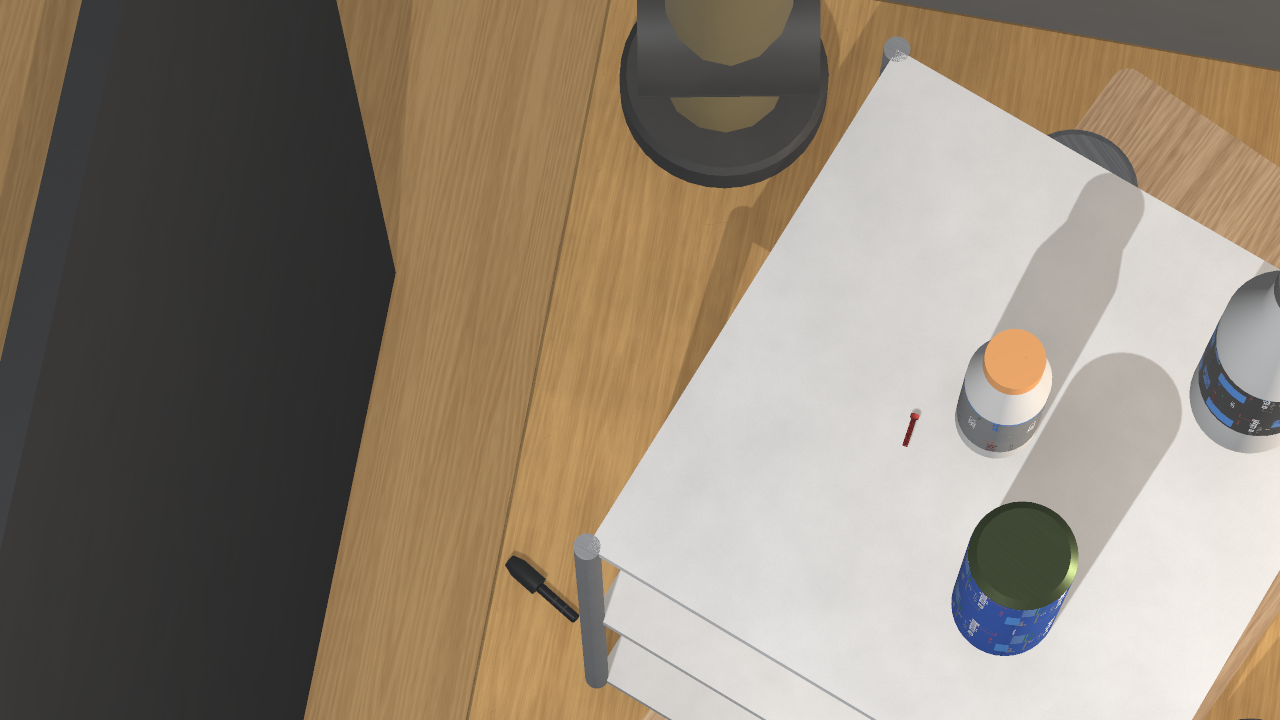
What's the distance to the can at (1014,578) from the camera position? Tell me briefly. About 2.17 metres.
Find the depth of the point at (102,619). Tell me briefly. I'd estimate 2.51 metres.
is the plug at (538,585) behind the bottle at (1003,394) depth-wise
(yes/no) Yes.
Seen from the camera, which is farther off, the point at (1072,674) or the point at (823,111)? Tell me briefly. It would be the point at (823,111).
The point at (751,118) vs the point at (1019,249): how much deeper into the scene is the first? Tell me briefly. It's 0.37 metres farther away.
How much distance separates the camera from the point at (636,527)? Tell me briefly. Somewhere near 2.31 metres.
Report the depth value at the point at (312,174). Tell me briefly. Around 3.07 metres.
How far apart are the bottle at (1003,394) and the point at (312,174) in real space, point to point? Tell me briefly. The distance is about 0.96 metres.
